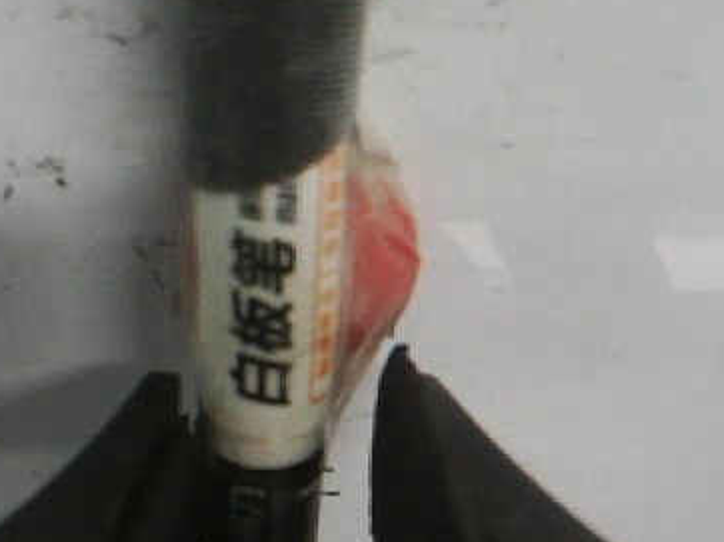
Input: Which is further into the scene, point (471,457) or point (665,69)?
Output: Of the two, point (471,457) and point (665,69), the farther is point (665,69).
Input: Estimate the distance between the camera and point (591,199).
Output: The estimated depth of point (591,199) from the camera is 13.9cm.
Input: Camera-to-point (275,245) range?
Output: The photo places point (275,245) at a depth of 10.5cm.
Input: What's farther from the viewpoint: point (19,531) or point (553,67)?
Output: Of the pair point (19,531) and point (553,67), the one farther out is point (553,67).
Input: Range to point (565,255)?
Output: The distance between the lens and point (565,255) is 14.5cm.
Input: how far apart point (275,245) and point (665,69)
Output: Taking depth into account, point (275,245) and point (665,69) are 5.7cm apart.
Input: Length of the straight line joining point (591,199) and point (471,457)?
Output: The distance of point (591,199) from point (471,457) is about 5.2cm.
